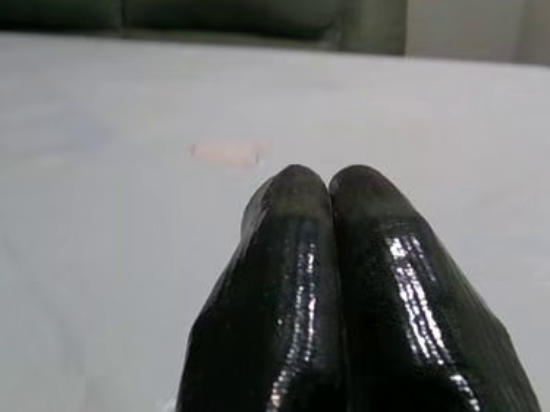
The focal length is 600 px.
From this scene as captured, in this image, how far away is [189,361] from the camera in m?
0.07

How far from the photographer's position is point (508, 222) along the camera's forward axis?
33.3 cm

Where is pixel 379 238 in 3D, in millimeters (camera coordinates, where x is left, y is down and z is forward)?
(-12, 4, 72)

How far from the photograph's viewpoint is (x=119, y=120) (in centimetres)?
46.2

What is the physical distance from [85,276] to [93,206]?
7.3cm

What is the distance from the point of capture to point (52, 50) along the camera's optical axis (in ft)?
2.43

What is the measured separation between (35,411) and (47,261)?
0.307 feet

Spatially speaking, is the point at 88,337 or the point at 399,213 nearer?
the point at 399,213

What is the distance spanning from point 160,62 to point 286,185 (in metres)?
0.68

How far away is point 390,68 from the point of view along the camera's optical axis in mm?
713

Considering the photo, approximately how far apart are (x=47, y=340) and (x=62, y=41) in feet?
2.11

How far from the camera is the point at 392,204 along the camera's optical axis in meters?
0.08

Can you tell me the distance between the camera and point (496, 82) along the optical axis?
69.5cm

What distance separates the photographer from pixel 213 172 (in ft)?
1.23

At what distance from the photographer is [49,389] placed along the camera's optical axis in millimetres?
195

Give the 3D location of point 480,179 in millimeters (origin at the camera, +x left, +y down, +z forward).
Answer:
(-134, -18, 388)

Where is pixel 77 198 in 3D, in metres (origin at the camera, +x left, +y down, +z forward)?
(0.110, -0.004, 0.329)

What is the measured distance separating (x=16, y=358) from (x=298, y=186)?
0.17 metres

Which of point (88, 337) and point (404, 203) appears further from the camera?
point (88, 337)

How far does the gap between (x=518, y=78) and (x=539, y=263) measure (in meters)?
0.47

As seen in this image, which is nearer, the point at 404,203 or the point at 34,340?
the point at 404,203
